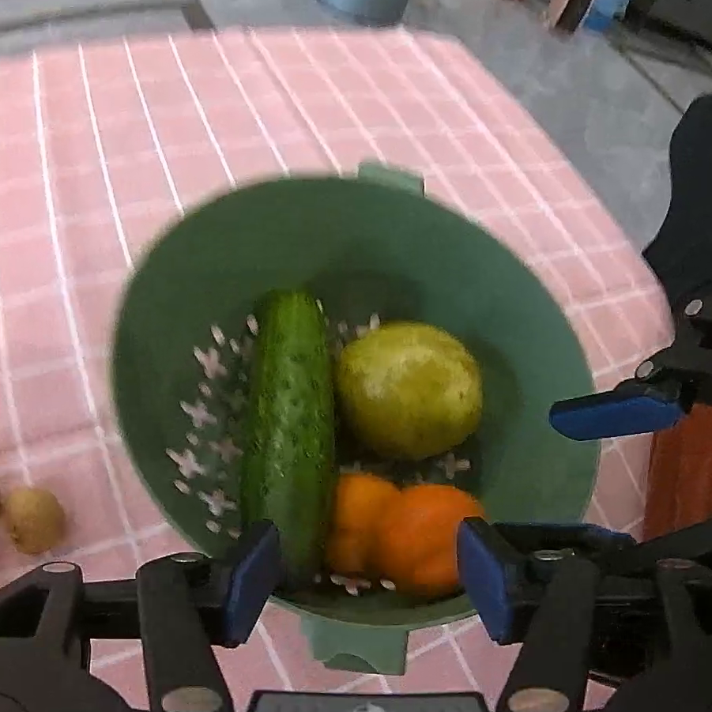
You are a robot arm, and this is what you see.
Operator: If the cucumber tows the lemon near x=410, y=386 behind it, which way is the pair heading in the image, left or right?
Robot: left
Operator: Rotate the picture so its right edge becomes the top. Is the lemon now below or above the cucumber?
Robot: above
